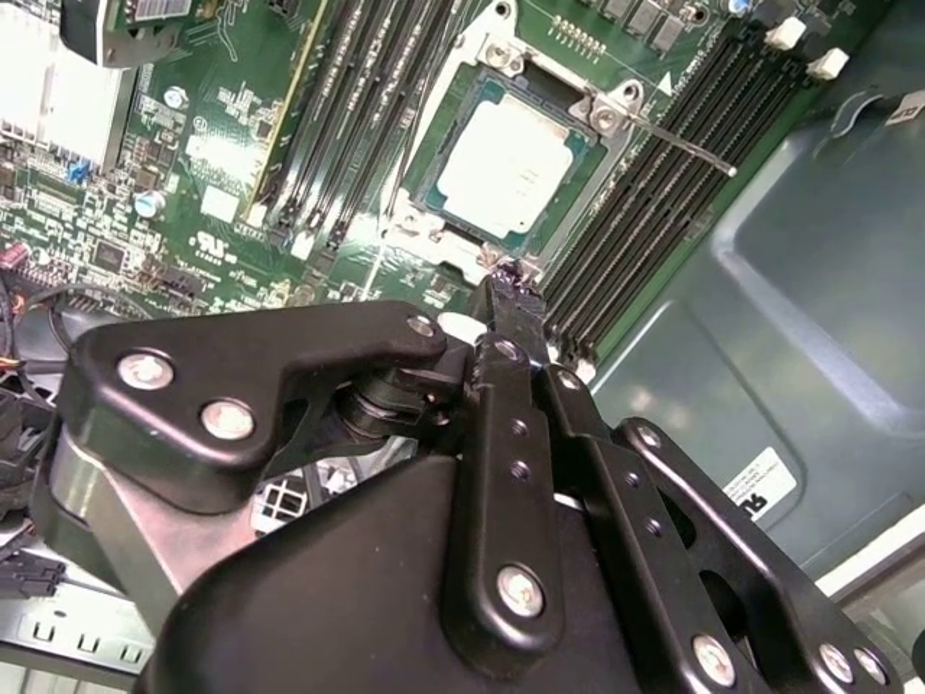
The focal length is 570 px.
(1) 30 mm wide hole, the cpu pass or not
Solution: No
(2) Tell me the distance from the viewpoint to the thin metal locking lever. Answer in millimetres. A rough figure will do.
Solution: I'd estimate 221 mm.
